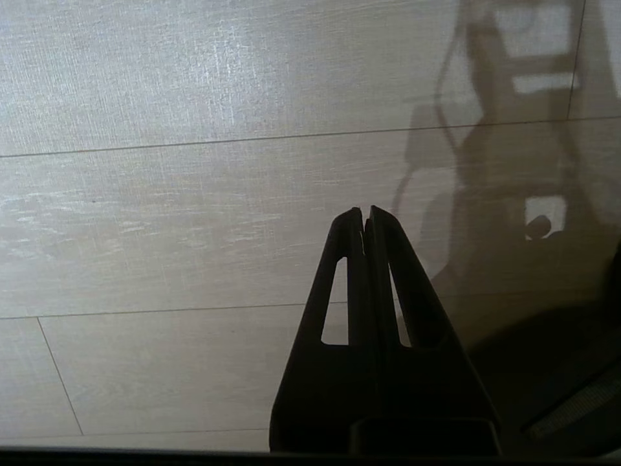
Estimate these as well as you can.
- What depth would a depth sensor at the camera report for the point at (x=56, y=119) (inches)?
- Approximately 17.3 inches
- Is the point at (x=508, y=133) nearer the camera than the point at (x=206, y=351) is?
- Yes
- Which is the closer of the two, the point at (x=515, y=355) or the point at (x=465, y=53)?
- The point at (x=465, y=53)
